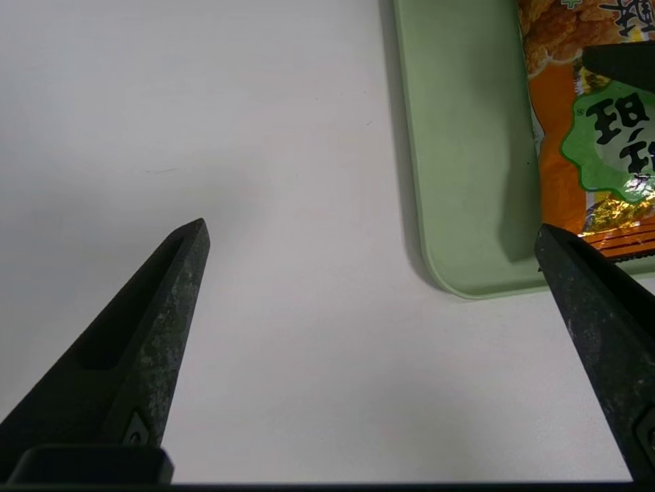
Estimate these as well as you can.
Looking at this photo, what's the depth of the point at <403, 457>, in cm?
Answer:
It's roughly 26.9 centimetres from the lens.
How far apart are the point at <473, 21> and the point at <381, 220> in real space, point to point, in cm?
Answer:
roughly 15.4 centimetres
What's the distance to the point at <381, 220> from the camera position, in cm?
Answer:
That's 27.7 centimetres.
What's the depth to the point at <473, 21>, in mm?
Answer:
Maybe 298 millimetres.
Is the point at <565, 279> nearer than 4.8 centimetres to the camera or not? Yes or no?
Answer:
no
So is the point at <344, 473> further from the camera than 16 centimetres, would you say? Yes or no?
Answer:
yes
